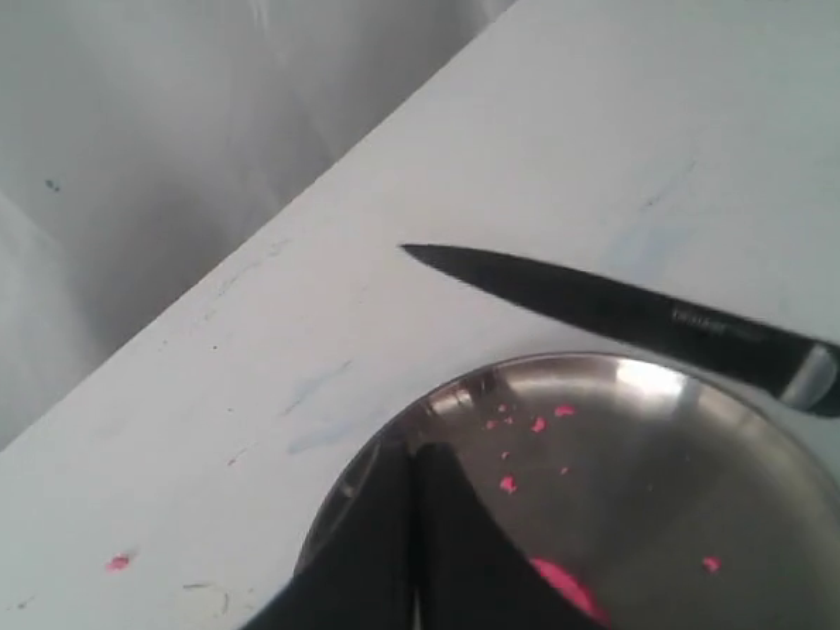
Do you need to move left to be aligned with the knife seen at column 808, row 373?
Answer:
No
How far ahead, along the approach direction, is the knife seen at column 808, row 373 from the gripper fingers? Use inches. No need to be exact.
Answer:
8 in ahead.
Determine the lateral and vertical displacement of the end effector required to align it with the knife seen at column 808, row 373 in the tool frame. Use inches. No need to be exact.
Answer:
You'd move 8 in right and 3 in down.
